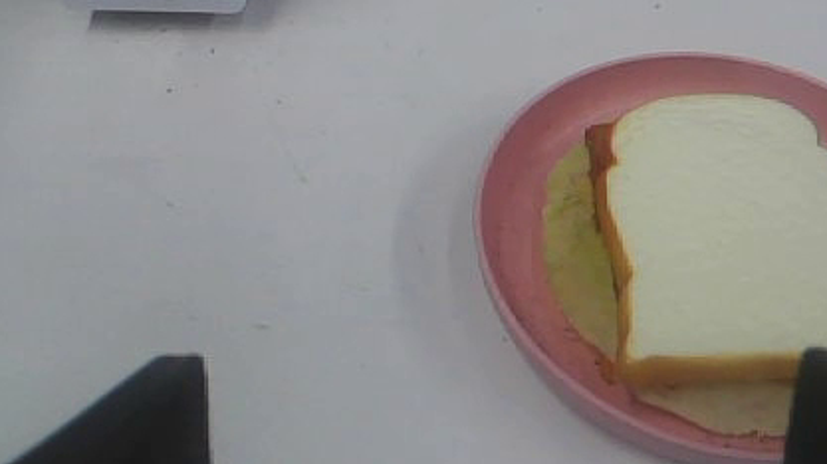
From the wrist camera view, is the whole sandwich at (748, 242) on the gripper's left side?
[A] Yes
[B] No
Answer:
B
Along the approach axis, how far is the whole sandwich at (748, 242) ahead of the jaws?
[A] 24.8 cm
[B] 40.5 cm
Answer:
A
